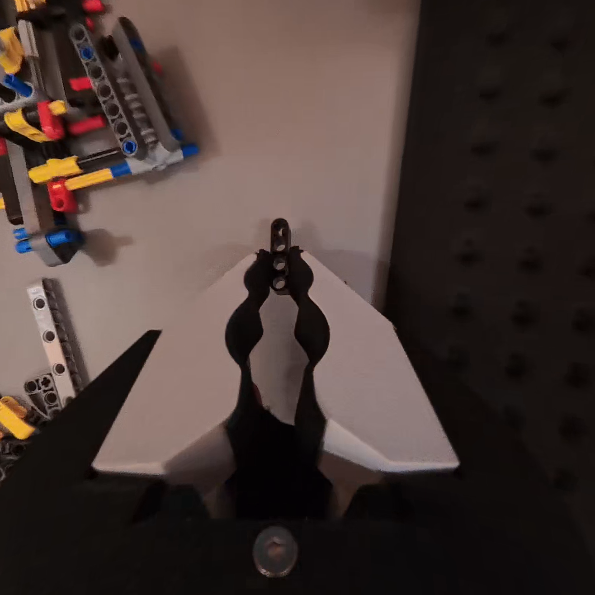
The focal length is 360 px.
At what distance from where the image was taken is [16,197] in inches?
6.46

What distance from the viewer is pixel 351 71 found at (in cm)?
16.8

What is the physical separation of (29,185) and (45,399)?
0.329 feet

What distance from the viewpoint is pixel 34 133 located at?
15.3 centimetres

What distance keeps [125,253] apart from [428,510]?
0.163m

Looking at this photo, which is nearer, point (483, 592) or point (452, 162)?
point (483, 592)

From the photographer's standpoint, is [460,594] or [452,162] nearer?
[460,594]

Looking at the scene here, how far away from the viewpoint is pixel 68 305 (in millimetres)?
173

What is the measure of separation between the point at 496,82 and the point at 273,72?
94mm

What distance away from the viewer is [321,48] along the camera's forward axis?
16.8 centimetres

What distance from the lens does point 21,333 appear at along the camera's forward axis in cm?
17.4

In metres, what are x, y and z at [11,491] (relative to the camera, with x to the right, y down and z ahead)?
(-0.048, 0.032, 0.058)

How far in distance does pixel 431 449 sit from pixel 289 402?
0.110 meters

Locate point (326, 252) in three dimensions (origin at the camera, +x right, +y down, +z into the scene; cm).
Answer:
(1.3, -2.1, 17.1)

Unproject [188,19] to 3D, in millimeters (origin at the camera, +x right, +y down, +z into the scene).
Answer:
(-52, -130, 168)

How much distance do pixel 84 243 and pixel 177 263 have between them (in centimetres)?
4.7

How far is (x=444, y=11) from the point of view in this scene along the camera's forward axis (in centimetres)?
15.1

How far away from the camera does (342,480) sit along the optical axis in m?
0.071

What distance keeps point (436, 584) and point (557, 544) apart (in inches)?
0.89

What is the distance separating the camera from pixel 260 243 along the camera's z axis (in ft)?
0.560
